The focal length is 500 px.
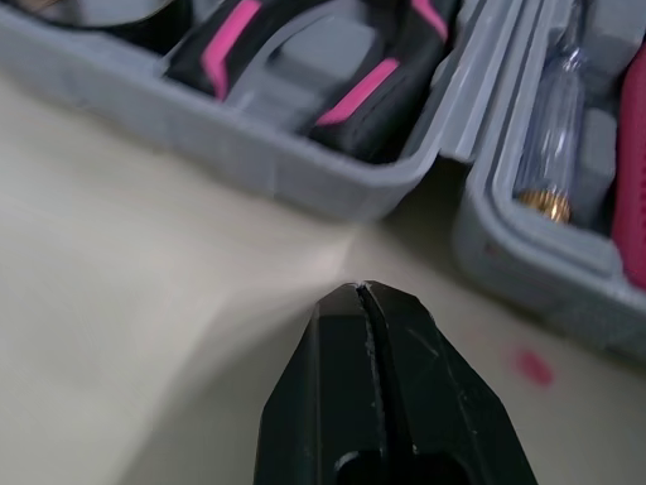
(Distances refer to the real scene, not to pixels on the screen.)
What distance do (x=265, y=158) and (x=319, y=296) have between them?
0.029 m

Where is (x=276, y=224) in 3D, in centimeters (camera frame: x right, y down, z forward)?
(-1.0, -0.4, 10.4)

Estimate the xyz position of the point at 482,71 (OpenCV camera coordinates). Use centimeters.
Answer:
(3.9, -4.2, 12.2)

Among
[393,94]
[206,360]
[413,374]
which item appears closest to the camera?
[413,374]

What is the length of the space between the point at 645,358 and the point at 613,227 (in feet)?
0.093

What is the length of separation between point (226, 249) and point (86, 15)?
2.60 inches

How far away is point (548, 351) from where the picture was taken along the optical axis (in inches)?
3.91

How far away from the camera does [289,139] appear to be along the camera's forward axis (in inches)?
3.73

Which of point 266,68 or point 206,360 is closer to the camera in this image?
point 206,360

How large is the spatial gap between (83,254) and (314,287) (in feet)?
0.148

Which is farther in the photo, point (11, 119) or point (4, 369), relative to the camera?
point (11, 119)

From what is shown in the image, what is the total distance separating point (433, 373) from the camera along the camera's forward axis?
0.066 m

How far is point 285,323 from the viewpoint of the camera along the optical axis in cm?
9.4

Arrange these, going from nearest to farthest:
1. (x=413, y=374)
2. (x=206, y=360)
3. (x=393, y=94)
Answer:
(x=413, y=374) → (x=206, y=360) → (x=393, y=94)

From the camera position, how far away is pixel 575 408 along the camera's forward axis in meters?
0.094

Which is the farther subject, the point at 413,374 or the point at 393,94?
the point at 393,94

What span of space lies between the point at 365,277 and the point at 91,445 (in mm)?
58

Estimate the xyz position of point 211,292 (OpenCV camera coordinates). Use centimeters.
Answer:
(-2.1, 1.0, 9.5)

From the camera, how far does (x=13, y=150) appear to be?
101 millimetres

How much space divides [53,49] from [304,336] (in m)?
0.078

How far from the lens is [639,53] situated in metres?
0.146

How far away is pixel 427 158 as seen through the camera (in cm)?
10.1

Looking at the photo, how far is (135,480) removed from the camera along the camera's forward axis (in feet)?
0.250
